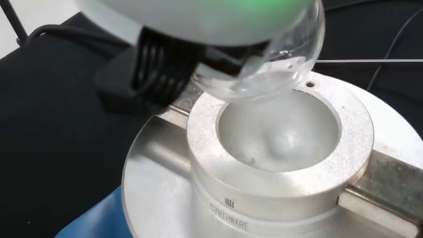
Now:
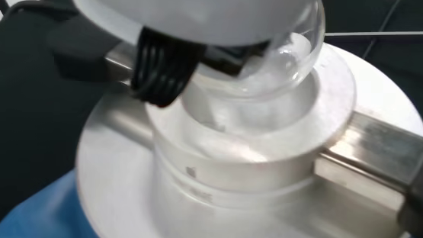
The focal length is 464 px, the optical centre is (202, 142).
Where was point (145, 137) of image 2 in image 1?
[184, 168]
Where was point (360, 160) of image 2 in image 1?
[380, 195]
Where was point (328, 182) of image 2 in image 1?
[351, 213]
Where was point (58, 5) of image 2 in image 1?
[81, 30]
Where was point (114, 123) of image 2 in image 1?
[153, 154]
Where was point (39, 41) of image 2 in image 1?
[63, 65]
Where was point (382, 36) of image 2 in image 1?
[387, 63]
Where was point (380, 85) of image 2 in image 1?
[393, 121]
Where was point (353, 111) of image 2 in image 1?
[372, 150]
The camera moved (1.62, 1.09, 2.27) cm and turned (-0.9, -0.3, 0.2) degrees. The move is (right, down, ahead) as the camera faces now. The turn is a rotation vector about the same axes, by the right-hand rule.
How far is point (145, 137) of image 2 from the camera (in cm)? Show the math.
Same point in image 1: (184, 168)
Lens distortion: small
Corrected for the turn = (184, 168) rotated by (0.9, 0.3, -0.2) degrees = (187, 161)
Shift in x = 187 - 145 = 42 px
Pixels from centre = 187 - 202 = -15 px
Depth = (focal length * move right - pixels from centre * move ahead) / shift = (464 * 1.62 - (-15) * 2.27) / 42 = (751.68 - (-34.05)) / 42 = 785.73 / 42 = 18.7 cm
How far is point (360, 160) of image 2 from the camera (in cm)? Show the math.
Same point in image 1: (380, 195)
Lens distortion: small
Corrected for the turn = (380, 195) rotated by (0.9, 0.3, -0.2) degrees = (383, 187)
Shift in y = 187 - 160 = 27 px
Pixels from centre = 187 - 142 = 45 px
Depth = (focal length * move down - pixels from centre * move ahead) / shift = (464 * 1.09 - 45 * 2.27) / 27 = (505.76 - 102.15) / 27 = 403.61 / 27 = 14.9 cm
